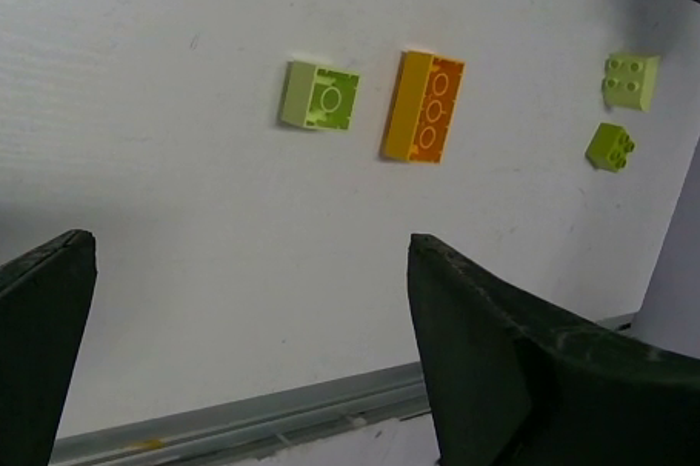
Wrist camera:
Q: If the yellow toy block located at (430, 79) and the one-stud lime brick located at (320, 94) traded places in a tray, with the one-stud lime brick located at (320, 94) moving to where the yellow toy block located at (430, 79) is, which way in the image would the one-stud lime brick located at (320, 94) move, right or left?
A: right
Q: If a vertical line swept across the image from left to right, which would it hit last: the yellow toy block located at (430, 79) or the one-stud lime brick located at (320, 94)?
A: the yellow toy block
